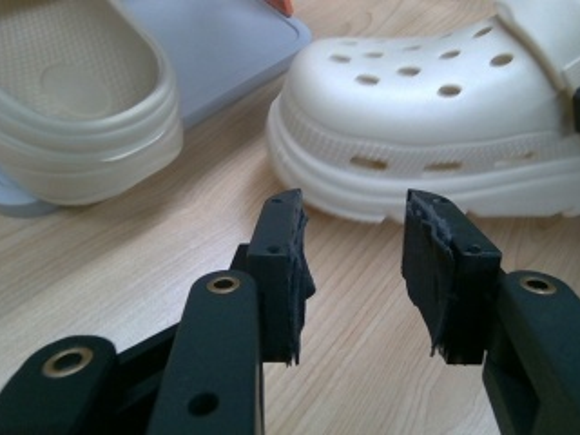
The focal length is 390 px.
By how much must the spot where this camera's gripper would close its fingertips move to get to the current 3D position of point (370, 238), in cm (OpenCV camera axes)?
(3.2, 1.1, 12.5)

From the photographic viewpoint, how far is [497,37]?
0.557 ft

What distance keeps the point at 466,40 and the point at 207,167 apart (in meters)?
0.15

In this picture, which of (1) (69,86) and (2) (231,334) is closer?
(2) (231,334)

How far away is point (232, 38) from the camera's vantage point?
28.5 cm

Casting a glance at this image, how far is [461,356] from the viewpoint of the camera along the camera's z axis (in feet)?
0.26

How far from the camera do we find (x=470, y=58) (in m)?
0.17

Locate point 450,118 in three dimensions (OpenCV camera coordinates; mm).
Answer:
(69, -42, 164)

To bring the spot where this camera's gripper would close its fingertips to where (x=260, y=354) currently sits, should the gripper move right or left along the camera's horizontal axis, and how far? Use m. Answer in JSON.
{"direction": "left", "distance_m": 0.022}

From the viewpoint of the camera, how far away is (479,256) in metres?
0.07

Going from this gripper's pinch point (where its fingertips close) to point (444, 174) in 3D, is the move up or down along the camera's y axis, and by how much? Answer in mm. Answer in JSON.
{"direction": "up", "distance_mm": 22}

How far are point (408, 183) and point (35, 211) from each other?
18.2 centimetres

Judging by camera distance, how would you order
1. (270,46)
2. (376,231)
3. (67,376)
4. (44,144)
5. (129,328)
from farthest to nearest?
(270,46)
(376,231)
(129,328)
(44,144)
(67,376)

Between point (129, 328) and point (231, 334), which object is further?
point (129, 328)

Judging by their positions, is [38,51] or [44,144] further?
[38,51]

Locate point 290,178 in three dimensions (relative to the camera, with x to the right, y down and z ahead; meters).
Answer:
(0.001, -0.019, 0.198)

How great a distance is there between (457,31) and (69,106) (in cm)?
18.7

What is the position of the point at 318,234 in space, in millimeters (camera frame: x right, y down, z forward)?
(17, 10, 229)

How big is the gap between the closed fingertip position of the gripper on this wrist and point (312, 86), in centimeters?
8.5

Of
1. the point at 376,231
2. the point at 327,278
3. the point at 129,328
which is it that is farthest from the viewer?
the point at 376,231

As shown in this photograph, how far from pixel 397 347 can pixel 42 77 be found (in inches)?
8.72

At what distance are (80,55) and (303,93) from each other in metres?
0.12

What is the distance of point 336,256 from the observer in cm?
22.4

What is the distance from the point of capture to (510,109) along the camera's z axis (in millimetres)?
164

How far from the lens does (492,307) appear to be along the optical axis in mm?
73

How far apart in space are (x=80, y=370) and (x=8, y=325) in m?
0.15

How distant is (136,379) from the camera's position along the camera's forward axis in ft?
0.22
